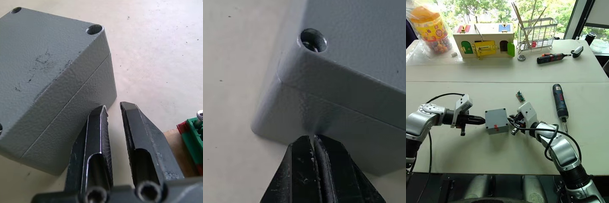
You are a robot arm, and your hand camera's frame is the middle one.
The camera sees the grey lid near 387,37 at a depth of 3.3 in.
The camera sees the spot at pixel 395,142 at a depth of 3.7 in.
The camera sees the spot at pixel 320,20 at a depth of 3.0 in.
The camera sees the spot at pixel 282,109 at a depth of 3.3 in.
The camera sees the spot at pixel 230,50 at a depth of 5.1 in.
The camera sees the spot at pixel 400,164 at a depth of 4.2 in.
